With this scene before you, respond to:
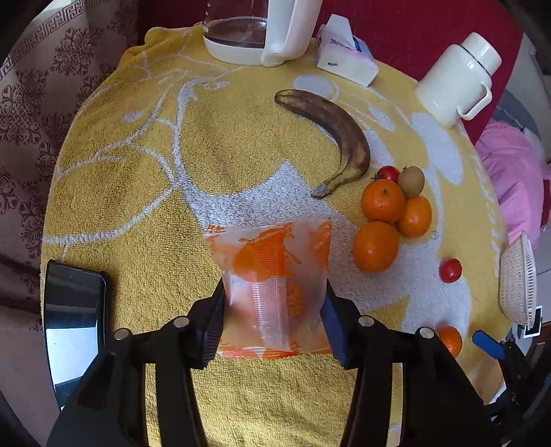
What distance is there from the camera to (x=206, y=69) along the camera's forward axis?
0.207 meters

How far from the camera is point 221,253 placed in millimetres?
99

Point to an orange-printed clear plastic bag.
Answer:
(271,271)

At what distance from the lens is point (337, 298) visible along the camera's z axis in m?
0.095

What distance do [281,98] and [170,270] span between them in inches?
7.31

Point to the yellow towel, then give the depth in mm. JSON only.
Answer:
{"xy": [144, 165], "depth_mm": 151}

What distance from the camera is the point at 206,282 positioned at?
0.447 feet

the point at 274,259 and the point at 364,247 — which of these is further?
the point at 364,247

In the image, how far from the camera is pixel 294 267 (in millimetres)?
95

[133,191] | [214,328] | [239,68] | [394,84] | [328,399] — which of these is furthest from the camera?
[394,84]

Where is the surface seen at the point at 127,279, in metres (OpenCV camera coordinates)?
(-0.104, 0.038, 0.122)

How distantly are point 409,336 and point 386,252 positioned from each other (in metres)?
0.081

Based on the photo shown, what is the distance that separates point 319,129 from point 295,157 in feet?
0.167

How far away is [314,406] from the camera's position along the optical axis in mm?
116

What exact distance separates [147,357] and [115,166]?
164mm

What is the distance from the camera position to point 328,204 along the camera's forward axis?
176 mm

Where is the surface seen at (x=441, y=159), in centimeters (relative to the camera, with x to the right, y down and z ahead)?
(26.7, -10.8, 24.7)

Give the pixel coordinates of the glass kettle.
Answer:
(255, 31)

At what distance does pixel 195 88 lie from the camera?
180mm

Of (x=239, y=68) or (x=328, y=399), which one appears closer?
(x=328, y=399)
